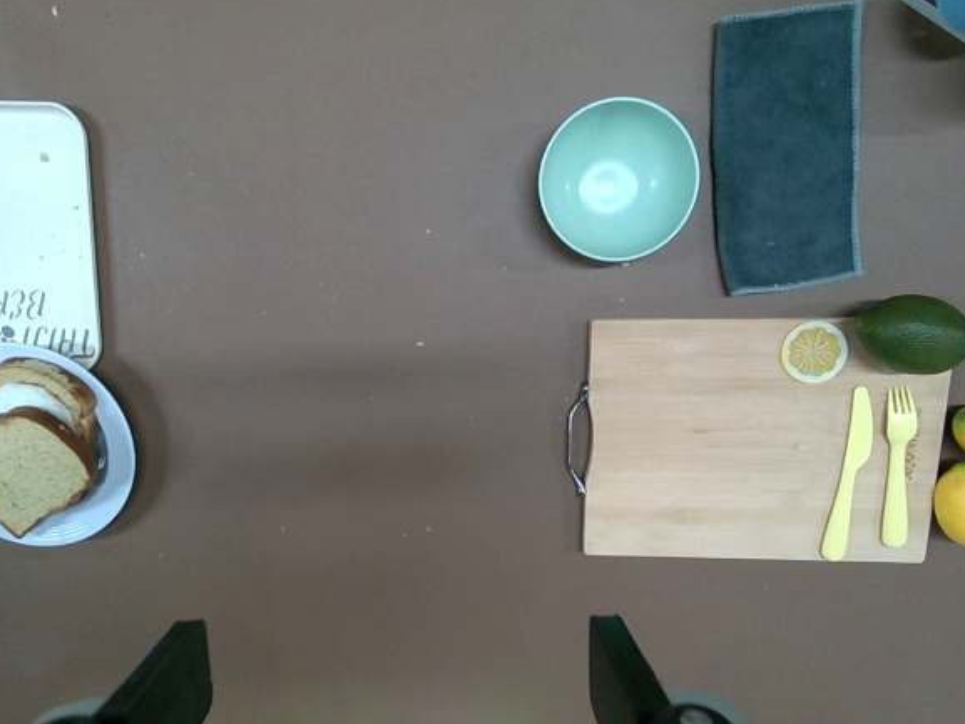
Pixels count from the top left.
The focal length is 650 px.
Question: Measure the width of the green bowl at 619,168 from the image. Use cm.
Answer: 13.4 centimeters.

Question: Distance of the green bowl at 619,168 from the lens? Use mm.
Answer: 582 millimeters.

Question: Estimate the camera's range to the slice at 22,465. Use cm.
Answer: 62.0 centimeters.

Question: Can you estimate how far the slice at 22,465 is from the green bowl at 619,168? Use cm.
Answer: 62.9 centimeters.

